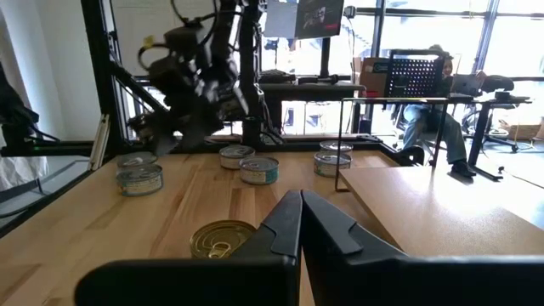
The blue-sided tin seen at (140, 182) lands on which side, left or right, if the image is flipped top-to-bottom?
left
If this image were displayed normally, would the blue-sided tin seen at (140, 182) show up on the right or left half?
left
